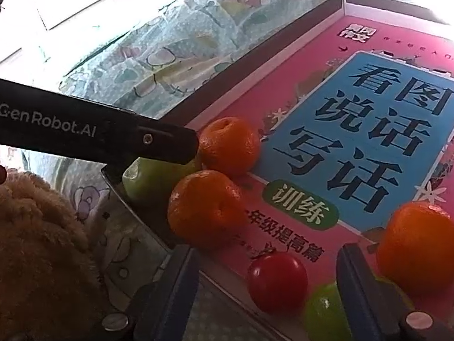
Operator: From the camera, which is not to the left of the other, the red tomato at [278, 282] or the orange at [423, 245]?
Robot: The orange
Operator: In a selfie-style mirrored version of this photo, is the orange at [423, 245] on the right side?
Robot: No
